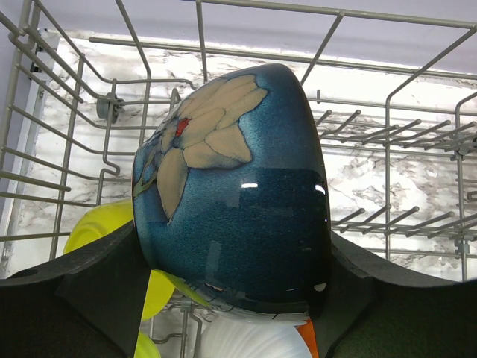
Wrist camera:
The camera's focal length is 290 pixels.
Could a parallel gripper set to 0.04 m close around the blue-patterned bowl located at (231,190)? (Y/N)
N.
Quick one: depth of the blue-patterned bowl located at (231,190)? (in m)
The camera is 0.096 m from the blue-patterned bowl located at (231,190).
